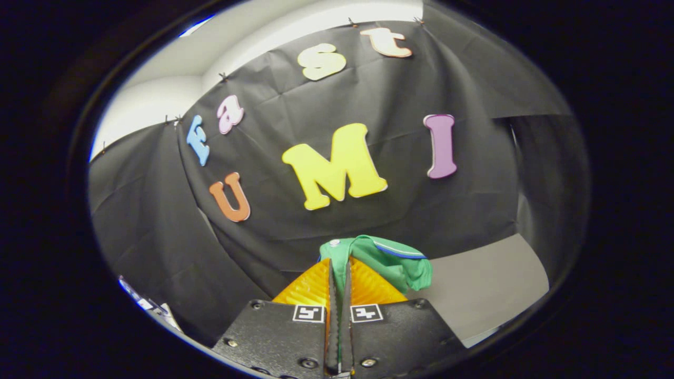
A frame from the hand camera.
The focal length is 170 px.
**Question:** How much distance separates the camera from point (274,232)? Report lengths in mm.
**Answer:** 804 mm

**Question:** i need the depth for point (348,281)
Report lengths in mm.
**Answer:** 98 mm

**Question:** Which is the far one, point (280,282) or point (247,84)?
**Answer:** Point (280,282)

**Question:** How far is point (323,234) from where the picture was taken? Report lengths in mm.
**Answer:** 749 mm

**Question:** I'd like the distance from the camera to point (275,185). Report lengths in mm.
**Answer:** 707 mm

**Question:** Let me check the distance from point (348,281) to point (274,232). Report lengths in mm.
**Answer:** 809 mm

